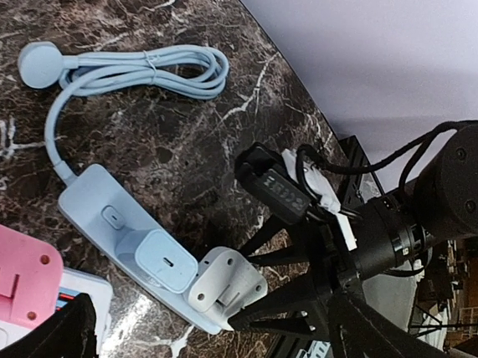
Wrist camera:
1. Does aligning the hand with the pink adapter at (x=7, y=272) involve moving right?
No.
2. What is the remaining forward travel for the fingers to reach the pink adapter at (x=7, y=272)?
Approximately 2.7 centimetres.
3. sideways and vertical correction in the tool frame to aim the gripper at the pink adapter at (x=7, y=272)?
11.6 centimetres left; 2.4 centimetres down.
